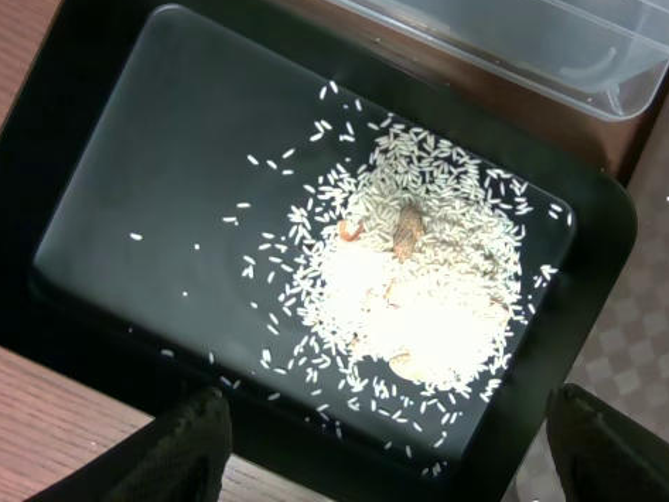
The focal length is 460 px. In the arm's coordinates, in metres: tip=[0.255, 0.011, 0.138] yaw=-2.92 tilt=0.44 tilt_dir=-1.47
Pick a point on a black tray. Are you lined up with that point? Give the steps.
Black tray: pixel (53, 311)
Spot straight below the gripper: (367, 307)
Error right in the image: about -0.163 m
Error up in the image: about -0.003 m
Image right, in the arm's axes = (cos(yaw), sin(yaw)) = (cos(-2.92), sin(-2.92)) = (-0.976, -0.220)
Image up, in the arm's axes = (-sin(yaw), cos(yaw)) = (0.220, -0.976)
Move = error right * image right + error up * image up = -0.163 * (-0.976, -0.220) + (-0.003) * (0.220, -0.976) = (0.158, 0.039) m
New position = tip + move = (0.255, 0.011) + (0.158, 0.039) = (0.413, 0.050) m
Distance to move = sqrt(0.158^2 + 0.039^2) = 0.163 m
Lined up (within 0.02 m)? 0.163 >= 0.02, so no
